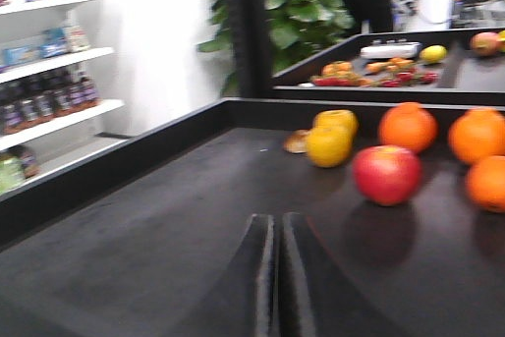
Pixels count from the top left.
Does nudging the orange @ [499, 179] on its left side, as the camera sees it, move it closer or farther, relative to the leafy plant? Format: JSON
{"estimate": "farther"}
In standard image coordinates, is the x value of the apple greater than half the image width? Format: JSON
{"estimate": "yes"}
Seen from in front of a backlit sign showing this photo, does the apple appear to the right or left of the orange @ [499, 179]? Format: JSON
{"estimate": "left"}
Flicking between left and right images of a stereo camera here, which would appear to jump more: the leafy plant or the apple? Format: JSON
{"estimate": "the apple"}
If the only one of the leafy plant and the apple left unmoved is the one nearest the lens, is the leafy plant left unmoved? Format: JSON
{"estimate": "no"}
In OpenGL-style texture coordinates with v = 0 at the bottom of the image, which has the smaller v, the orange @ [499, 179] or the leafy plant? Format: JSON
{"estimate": "the orange"}
